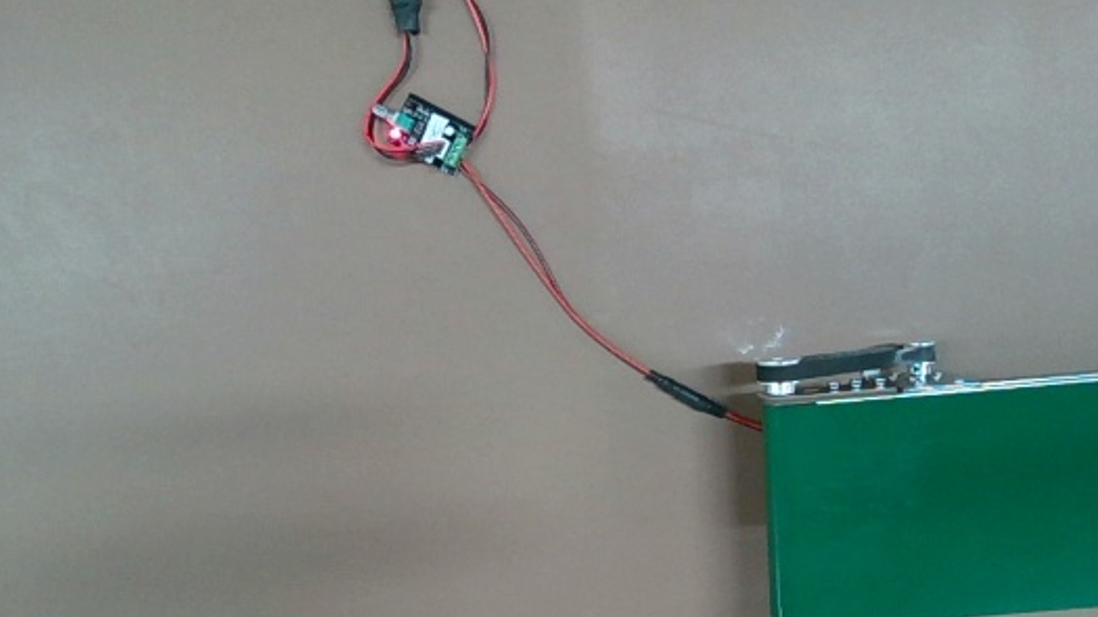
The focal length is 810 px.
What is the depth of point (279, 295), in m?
0.552
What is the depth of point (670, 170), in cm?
53.9
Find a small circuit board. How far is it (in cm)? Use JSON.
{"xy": [427, 126], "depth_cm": 52.5}
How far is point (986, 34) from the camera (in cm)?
52.5
